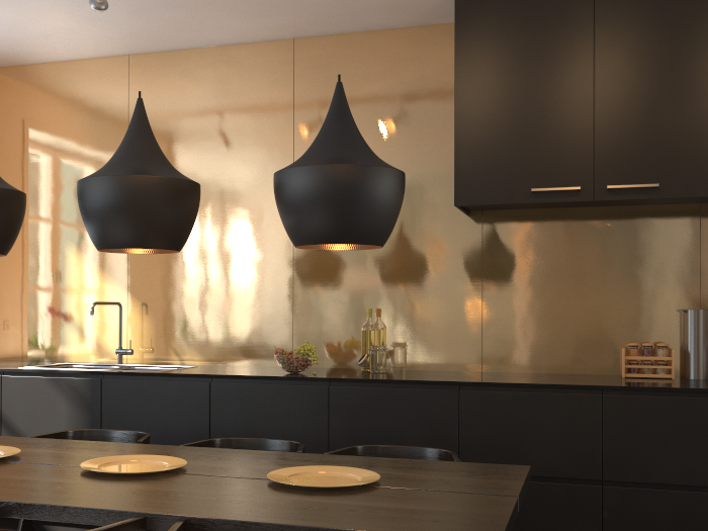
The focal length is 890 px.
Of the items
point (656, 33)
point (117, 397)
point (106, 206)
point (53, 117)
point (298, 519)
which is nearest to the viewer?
point (298, 519)

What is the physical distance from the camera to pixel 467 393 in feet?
13.6

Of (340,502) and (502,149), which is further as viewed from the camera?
(502,149)

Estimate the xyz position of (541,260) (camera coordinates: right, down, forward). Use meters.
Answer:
(0.98, -0.02, 4.80)

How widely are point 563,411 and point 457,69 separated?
1.72 meters

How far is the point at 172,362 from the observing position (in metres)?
5.31

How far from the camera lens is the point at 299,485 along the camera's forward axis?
2.68 m

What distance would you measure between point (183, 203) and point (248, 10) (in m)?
2.17

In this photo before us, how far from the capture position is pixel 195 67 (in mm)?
5363

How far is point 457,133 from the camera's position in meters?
4.46

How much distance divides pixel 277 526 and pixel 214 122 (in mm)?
3508

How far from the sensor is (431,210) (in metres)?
4.96

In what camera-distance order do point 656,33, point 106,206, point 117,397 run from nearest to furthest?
point 106,206, point 656,33, point 117,397

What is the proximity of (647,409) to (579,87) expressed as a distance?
1523mm

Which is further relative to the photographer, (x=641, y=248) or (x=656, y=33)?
(x=641, y=248)

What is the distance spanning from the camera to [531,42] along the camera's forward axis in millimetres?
4398

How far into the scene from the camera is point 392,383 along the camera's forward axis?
168 inches

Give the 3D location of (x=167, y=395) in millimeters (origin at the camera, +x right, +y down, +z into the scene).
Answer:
(-964, 674, 4545)

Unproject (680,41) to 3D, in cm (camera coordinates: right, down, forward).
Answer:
(148, -101, 423)

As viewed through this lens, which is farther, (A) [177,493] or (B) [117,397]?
(B) [117,397]

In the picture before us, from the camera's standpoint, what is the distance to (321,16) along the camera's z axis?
4.85m

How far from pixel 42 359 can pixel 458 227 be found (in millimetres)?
2733

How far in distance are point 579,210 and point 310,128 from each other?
1.56 metres
